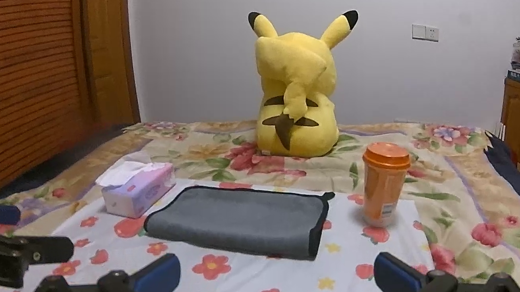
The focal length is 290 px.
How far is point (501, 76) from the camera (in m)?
1.373
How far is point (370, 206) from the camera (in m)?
0.489
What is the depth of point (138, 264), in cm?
41.1
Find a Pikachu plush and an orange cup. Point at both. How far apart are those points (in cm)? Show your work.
Pikachu plush: pixel (296, 64), depth ≈ 70.6 cm
Orange cup: pixel (386, 161), depth ≈ 43.8 cm
Offset in the image plane ≈ 30.0 cm
Depth offset = 70.6 - 43.8 = 26.8 cm
Distance = √(offset in the image plane² + depth offset²) = √(30.0² + 26.8²) = 40.2 cm
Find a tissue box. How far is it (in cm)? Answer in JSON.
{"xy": [130, 199], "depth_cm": 50.6}
